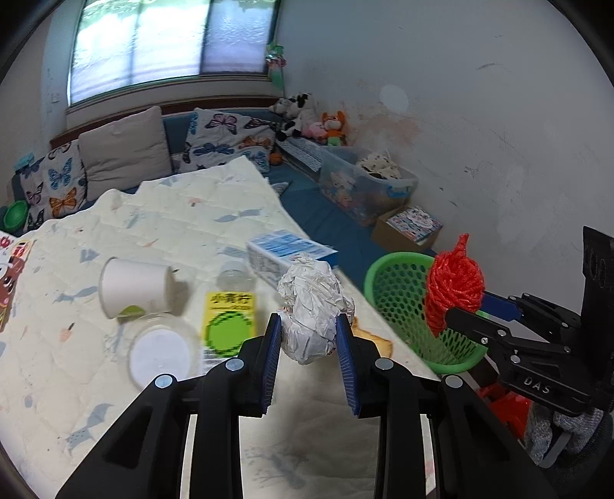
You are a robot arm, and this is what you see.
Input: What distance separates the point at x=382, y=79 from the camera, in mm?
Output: About 917 millimeters.
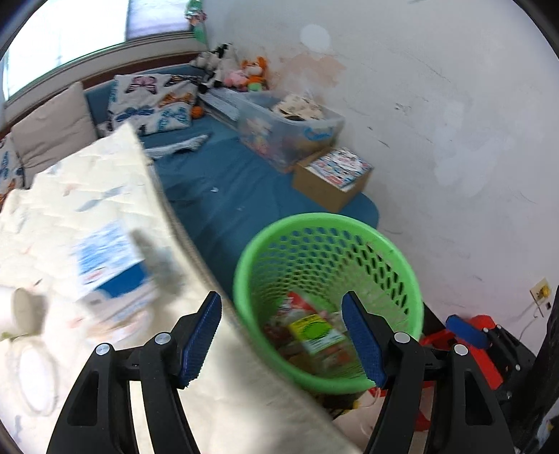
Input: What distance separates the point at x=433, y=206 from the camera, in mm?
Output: About 675 millimeters.
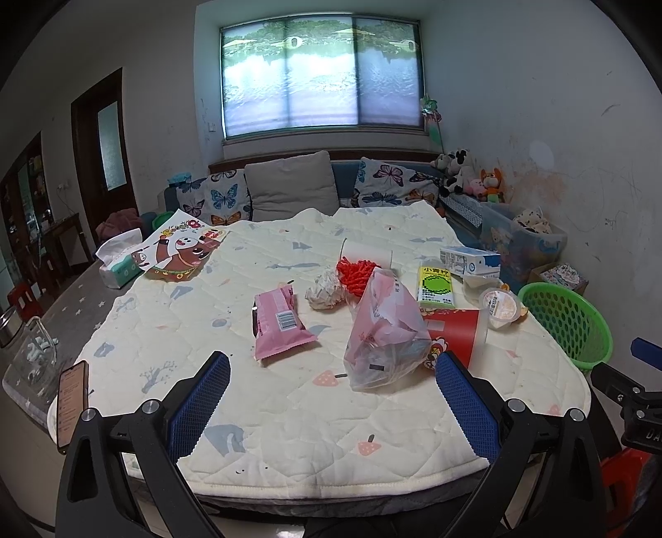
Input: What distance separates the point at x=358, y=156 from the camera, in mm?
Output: About 1901 millimeters.
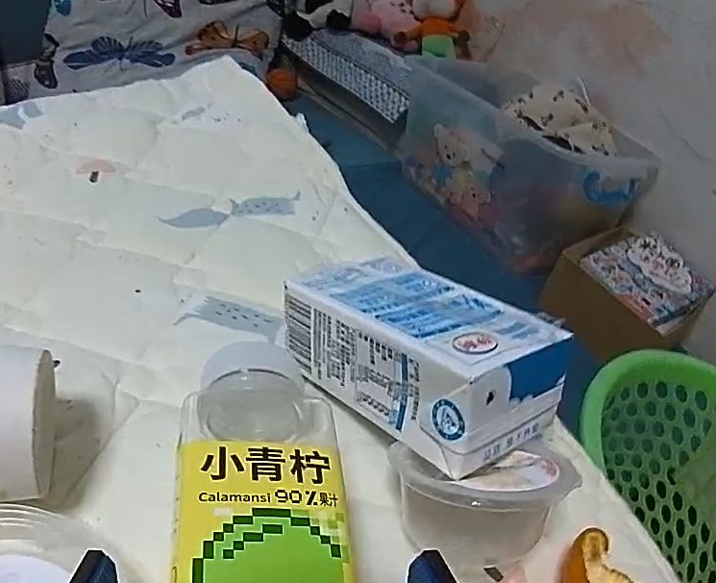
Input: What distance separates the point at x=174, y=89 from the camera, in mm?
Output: About 492 millimeters.
